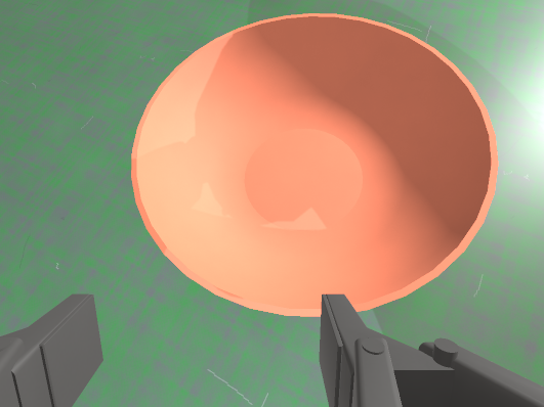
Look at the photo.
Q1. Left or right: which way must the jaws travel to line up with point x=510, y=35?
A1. Right.

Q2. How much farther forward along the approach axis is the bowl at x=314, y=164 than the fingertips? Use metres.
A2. Approx. 0.136 metres.

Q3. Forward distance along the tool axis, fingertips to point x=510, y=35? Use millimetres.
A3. Approx. 196 millimetres.

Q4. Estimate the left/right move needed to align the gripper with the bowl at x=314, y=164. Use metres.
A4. 0.049 metres to the right.

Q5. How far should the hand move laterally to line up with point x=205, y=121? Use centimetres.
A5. 2.5 centimetres to the left.

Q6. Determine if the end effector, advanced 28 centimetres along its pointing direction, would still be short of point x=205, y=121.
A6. No.

